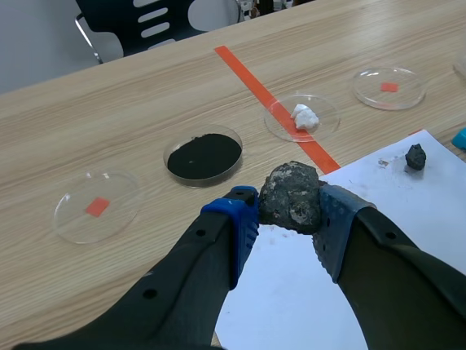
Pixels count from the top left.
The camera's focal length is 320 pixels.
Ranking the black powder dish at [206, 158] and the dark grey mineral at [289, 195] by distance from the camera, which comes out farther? The black powder dish
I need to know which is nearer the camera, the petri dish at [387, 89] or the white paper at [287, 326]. The white paper
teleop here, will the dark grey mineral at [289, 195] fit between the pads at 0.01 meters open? No
